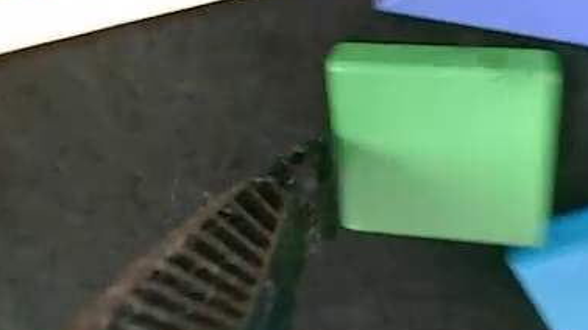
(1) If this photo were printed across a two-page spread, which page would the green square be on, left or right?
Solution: Right
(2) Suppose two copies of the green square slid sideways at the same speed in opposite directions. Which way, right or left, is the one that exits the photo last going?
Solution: Left
